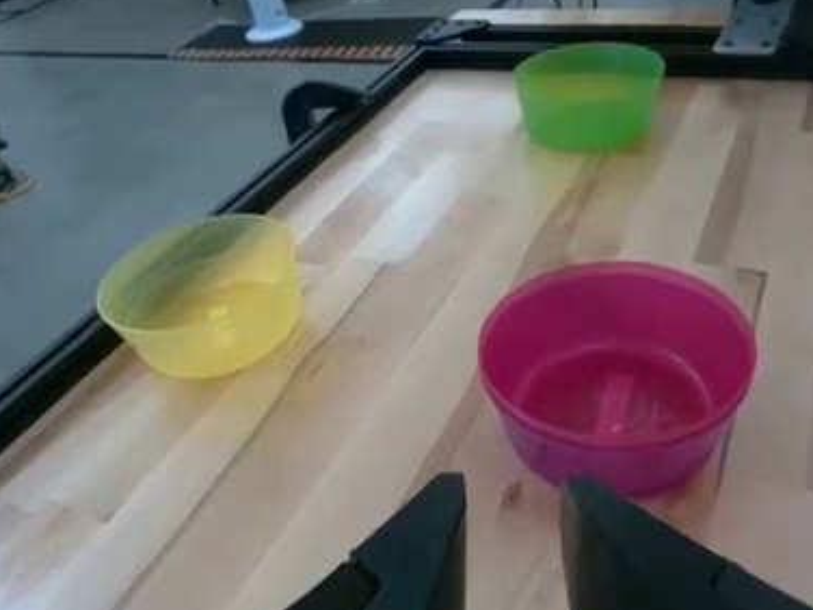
gap fingertips the yellow bowl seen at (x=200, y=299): 40.6cm
